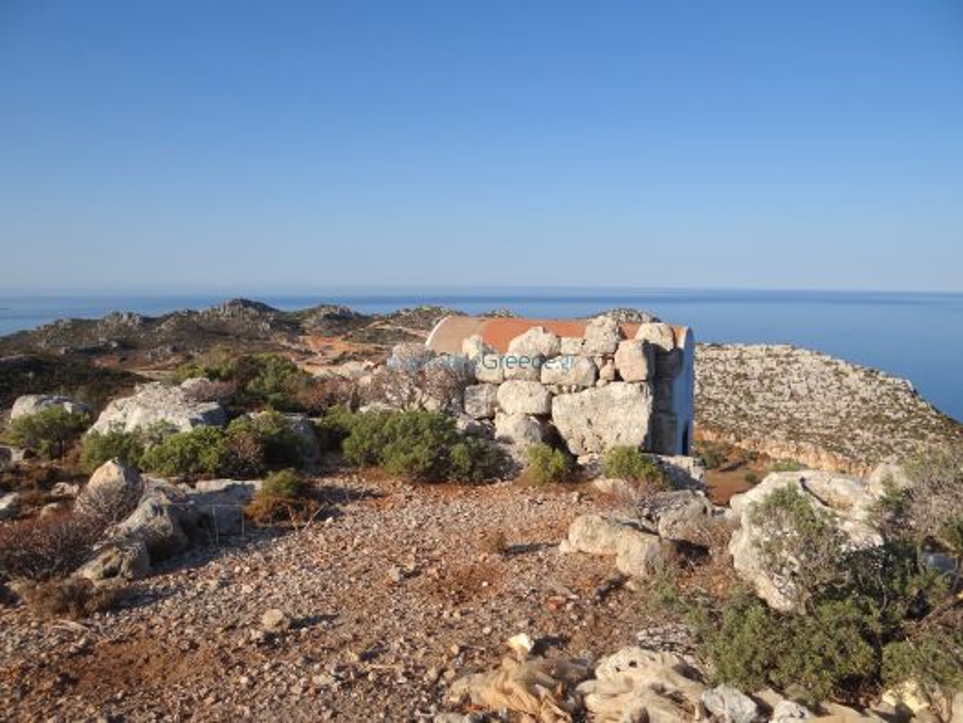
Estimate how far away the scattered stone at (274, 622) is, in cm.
628.9
